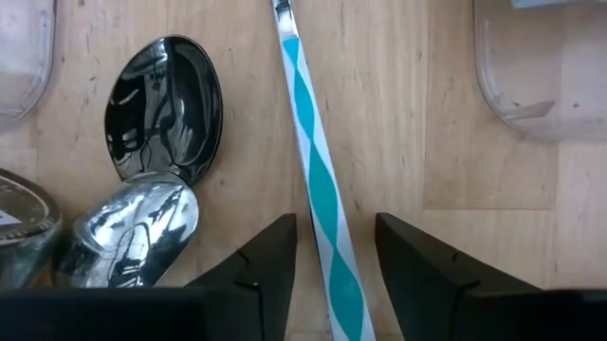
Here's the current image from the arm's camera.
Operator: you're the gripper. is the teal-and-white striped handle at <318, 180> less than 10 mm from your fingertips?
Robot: nope
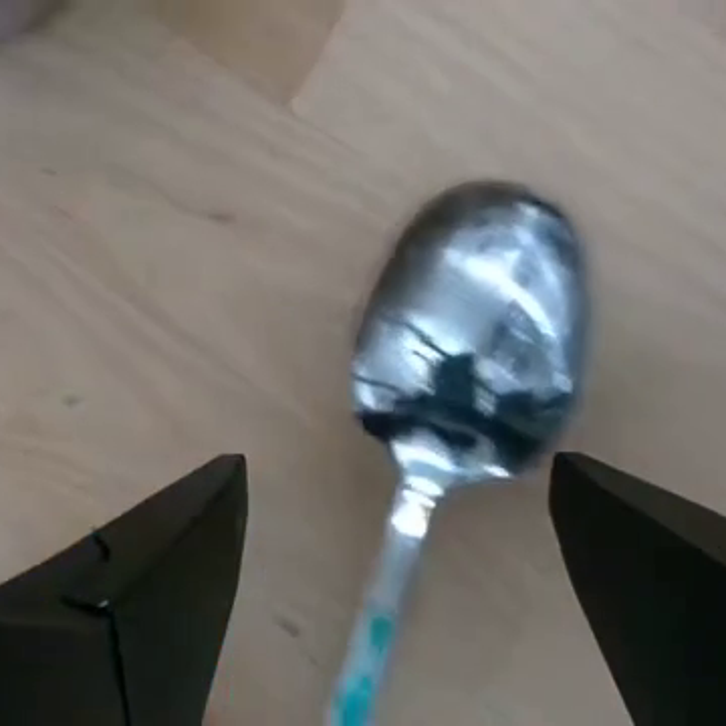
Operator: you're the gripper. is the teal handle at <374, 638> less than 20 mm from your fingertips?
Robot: nope
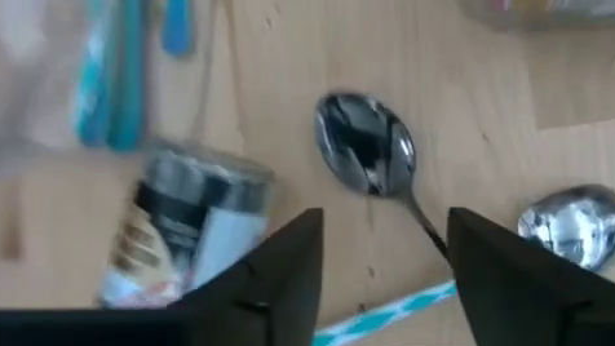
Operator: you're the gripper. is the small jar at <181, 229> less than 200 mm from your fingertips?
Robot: yep
